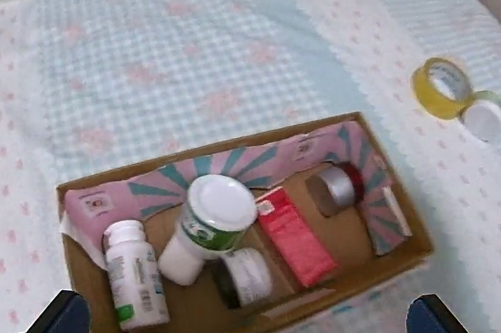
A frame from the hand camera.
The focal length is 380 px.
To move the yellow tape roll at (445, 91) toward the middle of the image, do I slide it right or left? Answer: Left
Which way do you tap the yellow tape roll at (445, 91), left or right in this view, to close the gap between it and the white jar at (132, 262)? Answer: Left
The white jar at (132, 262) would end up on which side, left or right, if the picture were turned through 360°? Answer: Left
